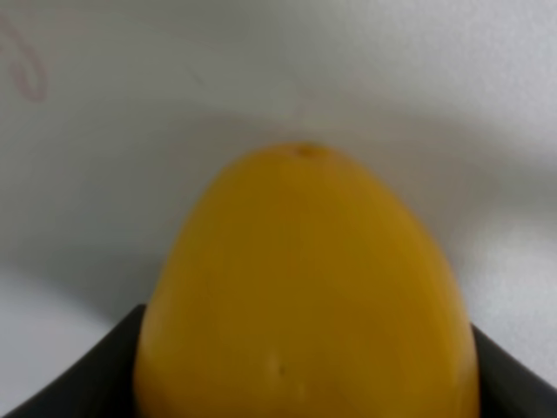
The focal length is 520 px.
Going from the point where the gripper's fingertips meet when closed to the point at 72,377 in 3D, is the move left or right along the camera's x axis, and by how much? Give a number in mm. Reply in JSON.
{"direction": "left", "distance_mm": 38}

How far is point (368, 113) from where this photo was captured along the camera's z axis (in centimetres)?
10.5

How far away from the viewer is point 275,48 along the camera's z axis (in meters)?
0.100

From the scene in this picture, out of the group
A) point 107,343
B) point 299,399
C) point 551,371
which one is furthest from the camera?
point 551,371

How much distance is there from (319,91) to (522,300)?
6.6 cm

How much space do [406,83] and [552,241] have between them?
0.047m

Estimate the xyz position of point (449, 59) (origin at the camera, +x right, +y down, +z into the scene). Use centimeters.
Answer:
(3.2, -2.8, 9.8)

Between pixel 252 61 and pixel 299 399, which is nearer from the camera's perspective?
pixel 299 399

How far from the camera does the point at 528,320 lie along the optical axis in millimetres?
122

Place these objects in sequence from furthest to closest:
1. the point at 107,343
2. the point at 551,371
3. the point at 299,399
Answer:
1. the point at 551,371
2. the point at 107,343
3. the point at 299,399

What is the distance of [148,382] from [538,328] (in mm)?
90

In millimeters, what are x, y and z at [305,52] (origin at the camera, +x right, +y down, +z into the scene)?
(5, -30, 100)

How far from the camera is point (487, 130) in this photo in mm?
104

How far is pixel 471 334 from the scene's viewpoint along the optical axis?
3.95 inches

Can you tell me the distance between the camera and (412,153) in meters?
0.108

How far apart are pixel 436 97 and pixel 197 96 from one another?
0.154 feet

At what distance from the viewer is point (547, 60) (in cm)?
9.6

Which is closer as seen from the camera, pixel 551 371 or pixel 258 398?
pixel 258 398

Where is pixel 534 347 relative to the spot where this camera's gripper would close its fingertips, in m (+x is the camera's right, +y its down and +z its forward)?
(0.056, 0.001, 0.005)

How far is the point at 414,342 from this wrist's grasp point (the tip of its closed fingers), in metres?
0.045

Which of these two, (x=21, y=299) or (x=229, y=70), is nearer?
(x=229, y=70)

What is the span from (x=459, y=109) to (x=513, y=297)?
0.153ft

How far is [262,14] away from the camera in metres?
0.098

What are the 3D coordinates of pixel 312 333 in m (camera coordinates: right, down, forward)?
(0.005, 0.018, 0.076)

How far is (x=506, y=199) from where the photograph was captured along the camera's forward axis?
11.0cm
